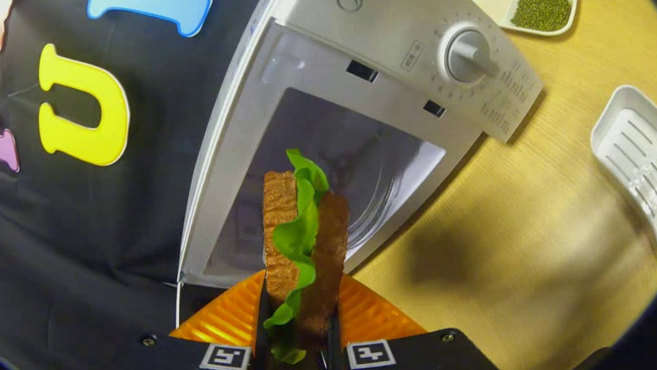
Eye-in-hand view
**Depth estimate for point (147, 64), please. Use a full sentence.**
From where the picture was taken, point (147, 64) is about 391 mm away.

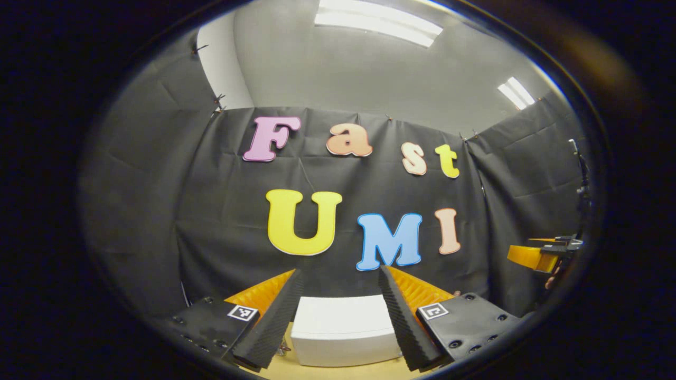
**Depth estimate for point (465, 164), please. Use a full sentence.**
From where the picture was taken, point (465, 164) is about 1030 mm away.

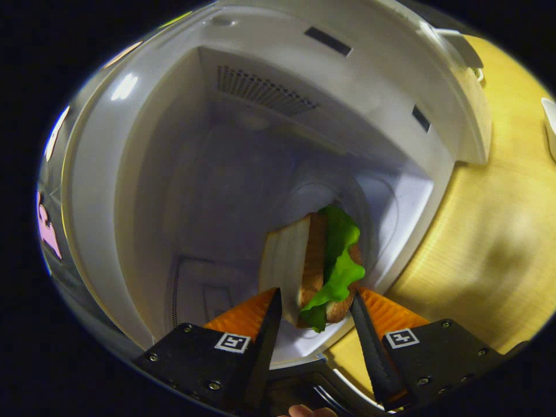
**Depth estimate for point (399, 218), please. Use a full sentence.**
From where the picture was taken, point (399, 218) is about 129 mm away.

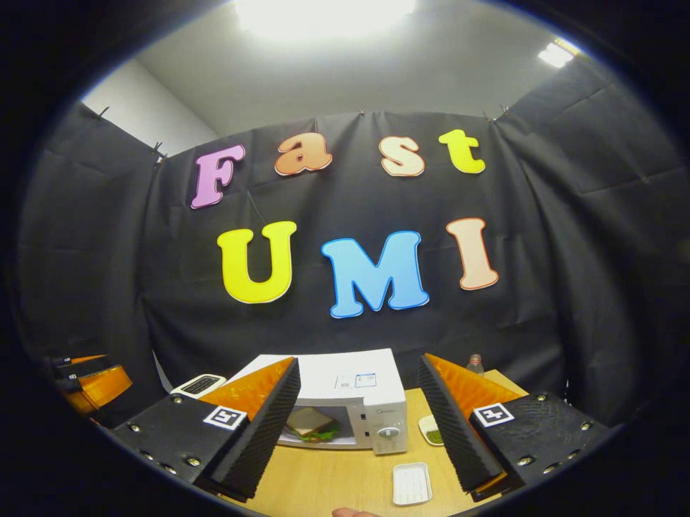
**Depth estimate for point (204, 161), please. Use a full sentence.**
From where the picture was taken, point (204, 161) is about 779 mm away.

